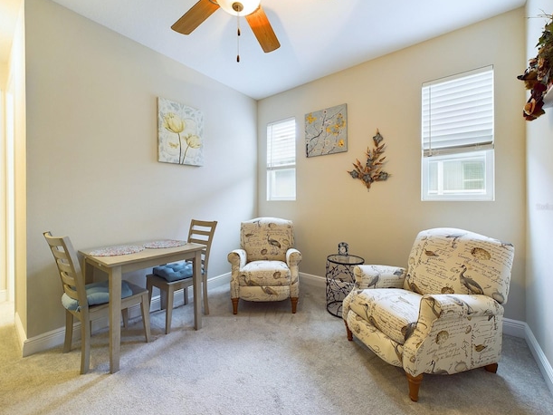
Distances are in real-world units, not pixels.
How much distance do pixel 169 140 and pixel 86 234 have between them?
4.01 ft

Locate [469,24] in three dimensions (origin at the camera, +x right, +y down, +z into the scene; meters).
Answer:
(1.76, -1.66, 2.21)

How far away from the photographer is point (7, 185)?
263 cm

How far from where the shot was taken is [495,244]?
1686 millimetres

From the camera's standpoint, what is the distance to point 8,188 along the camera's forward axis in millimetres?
2612

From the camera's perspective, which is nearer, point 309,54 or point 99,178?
point 99,178

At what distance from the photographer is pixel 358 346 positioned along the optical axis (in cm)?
195

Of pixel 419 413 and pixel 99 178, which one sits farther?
pixel 99 178

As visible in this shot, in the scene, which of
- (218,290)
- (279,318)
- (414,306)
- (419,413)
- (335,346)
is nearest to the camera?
(419,413)

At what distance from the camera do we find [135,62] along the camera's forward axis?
8.20 ft

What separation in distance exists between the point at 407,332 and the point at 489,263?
0.79 metres

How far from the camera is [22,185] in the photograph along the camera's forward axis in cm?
199

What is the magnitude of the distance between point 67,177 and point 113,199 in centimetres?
39

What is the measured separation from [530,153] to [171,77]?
11.3 ft

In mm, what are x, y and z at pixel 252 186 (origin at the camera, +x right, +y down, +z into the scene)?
(-376, -332, 3818)

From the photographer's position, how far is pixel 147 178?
2.61 meters

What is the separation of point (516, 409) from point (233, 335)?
1.88m

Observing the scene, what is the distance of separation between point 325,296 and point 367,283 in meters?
1.07

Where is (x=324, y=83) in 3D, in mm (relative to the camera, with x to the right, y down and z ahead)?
(624, -1605, 3178)

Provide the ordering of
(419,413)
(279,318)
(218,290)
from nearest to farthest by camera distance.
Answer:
(419,413) < (279,318) < (218,290)

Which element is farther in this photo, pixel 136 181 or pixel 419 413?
pixel 136 181

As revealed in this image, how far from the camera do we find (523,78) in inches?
57.5

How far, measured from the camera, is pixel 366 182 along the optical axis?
2.82m
